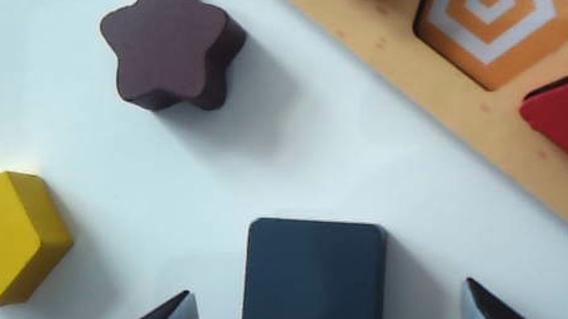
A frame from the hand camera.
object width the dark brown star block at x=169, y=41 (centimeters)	3.5
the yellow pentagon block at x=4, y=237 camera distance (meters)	0.146
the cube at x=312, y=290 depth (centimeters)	13.1
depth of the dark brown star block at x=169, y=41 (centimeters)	14.1
